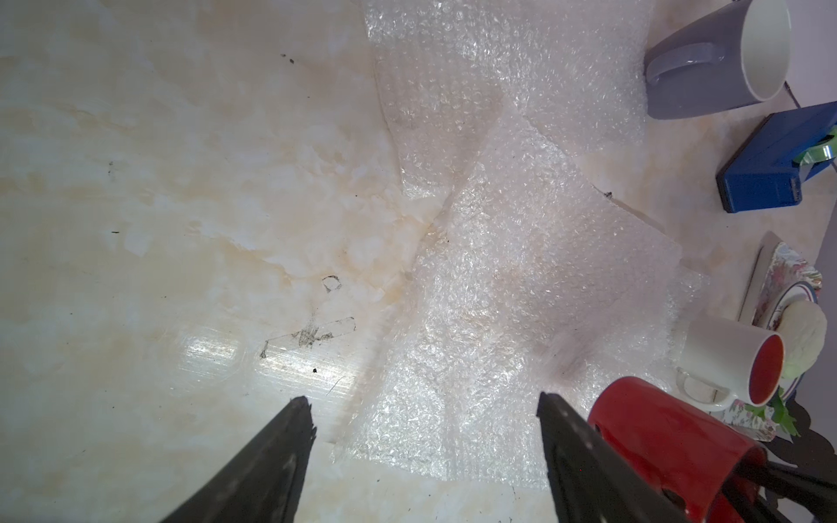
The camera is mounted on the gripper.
Which direction, right or left, do you sweep the white mug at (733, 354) to get it farther from the gripper, as the camera sees it?
right
With pixel x increasing to the right, is the image centre's x minus the white mug's x-coordinate negative or positive?
negative
